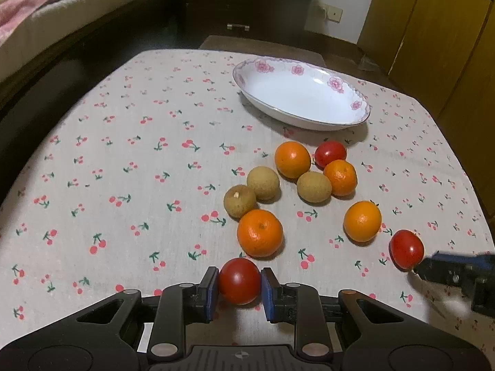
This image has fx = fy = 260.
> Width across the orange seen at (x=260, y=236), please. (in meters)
That'd be about 0.032 m.
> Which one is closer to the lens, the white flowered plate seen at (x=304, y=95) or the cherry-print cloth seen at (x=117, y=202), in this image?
The cherry-print cloth is closest.
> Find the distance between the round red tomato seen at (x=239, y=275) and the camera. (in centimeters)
Approximately 14.6 cm.
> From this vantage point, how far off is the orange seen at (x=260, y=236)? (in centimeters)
Estimated at 17.6 cm.
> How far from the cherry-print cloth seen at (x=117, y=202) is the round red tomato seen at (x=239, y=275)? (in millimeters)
~125 mm
